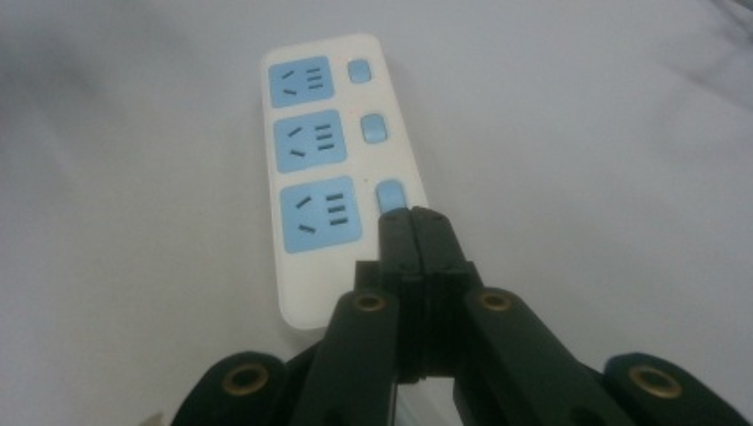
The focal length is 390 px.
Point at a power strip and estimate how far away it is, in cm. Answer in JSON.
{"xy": [341, 162], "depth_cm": 18.6}
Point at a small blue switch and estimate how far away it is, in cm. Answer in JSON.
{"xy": [391, 196], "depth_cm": 17.5}
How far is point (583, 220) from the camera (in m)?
0.197
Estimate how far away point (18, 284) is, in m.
0.198
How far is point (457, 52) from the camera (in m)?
0.257
